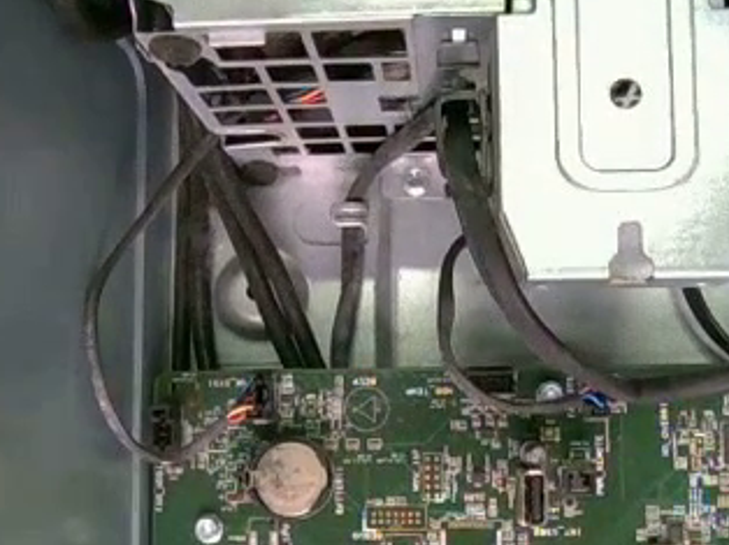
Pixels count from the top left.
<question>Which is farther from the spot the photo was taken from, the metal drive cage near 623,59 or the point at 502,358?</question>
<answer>The point at 502,358.</answer>
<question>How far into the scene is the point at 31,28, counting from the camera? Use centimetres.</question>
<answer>About 20.4 centimetres.</answer>
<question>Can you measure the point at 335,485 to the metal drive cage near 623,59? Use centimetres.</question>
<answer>About 13.5 centimetres.</answer>
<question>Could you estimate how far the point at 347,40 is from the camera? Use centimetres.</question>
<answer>About 19.9 centimetres.</answer>
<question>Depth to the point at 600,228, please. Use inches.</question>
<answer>About 6.8 inches.</answer>
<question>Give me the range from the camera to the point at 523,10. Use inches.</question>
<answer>About 7.3 inches.</answer>
